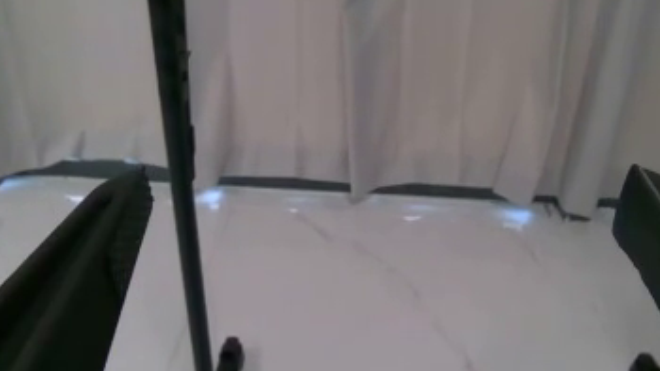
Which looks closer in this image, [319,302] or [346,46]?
[319,302]

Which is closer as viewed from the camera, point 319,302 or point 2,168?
point 319,302

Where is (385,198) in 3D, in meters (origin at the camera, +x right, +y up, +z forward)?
(0.140, -0.034, 1.531)

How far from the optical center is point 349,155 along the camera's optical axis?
59.13 inches

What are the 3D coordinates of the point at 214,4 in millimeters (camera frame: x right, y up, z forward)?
(-263, 412, 1414)

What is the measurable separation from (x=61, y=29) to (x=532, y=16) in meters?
1.077

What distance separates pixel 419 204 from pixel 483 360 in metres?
0.517

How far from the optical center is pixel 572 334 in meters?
1.145

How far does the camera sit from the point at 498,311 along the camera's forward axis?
119.7 centimetres

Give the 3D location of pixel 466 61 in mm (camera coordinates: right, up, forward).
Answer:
(324, 293, 1453)

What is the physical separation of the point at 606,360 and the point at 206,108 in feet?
3.371

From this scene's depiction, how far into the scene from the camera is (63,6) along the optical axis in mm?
1407

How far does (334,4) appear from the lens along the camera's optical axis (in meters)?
1.396

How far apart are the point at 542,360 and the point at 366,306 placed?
0.336 metres

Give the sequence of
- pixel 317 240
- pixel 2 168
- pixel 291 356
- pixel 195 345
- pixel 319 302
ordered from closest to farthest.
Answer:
pixel 195 345 < pixel 291 356 < pixel 319 302 < pixel 317 240 < pixel 2 168

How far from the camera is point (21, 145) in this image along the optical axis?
1554mm

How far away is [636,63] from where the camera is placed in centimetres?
136.4

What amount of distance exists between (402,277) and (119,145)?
0.806 meters

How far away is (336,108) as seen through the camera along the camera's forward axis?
1.511 metres

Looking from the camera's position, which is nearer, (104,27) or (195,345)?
(195,345)

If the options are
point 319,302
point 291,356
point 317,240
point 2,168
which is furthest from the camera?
point 2,168

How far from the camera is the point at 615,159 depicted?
1.520 meters

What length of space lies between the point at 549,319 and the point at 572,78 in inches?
22.29
